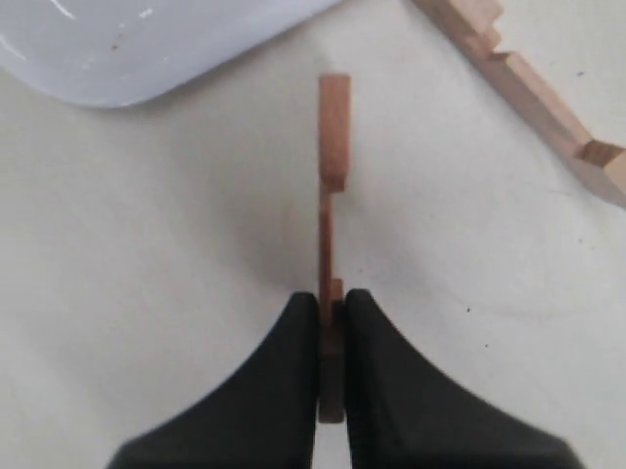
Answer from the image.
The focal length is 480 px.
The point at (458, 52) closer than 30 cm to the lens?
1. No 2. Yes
2. Yes
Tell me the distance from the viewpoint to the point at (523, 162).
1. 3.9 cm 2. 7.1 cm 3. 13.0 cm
3. 13.0 cm
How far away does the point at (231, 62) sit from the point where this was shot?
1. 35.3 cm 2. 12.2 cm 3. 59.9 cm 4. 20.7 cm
2. 12.2 cm
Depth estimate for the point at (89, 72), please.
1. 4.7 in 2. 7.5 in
1. 4.7 in
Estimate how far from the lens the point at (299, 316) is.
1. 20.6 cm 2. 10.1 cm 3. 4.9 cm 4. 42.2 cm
2. 10.1 cm
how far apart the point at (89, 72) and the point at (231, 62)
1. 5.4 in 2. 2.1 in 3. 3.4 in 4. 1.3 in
4. 1.3 in
